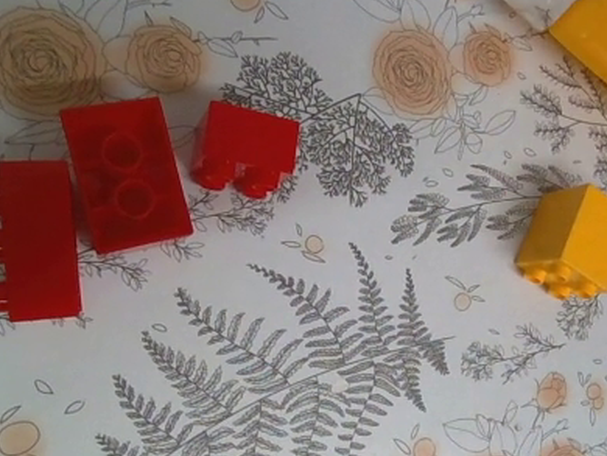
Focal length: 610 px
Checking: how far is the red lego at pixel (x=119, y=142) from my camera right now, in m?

Roughly 0.198 metres

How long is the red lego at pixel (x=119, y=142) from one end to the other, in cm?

Roughly 4.7 centimetres

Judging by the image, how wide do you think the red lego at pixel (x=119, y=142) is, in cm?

Roughly 3.1 centimetres

